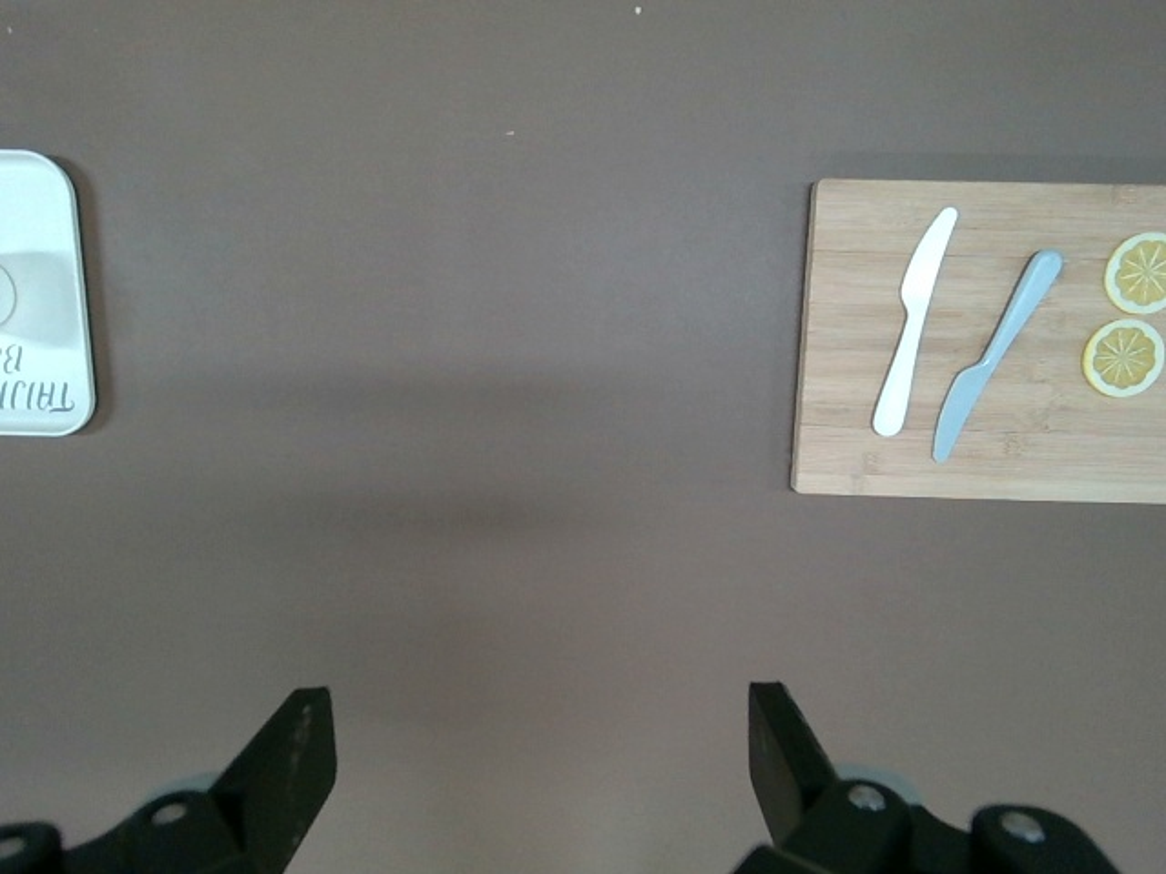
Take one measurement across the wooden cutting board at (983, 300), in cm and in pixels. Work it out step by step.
True size ≈ 23.9 cm
Opposite edges: (978, 498), (986, 183)
Size in pixels = √((986 − 978)² + (498 − 183)²) = 315 px
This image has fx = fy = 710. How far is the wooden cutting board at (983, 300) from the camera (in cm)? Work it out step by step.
Distance from the camera = focal length × true size ÷ size in pixels = 710 × 23.9 ÷ 315 = 53.9 cm
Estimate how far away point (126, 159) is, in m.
0.541
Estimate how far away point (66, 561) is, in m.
0.596
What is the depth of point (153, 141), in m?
0.538
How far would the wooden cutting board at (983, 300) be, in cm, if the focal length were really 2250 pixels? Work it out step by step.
Distance from the camera = focal length × true size ÷ size in pixels = 2250 × 23.9 ÷ 315 = 170.7 cm
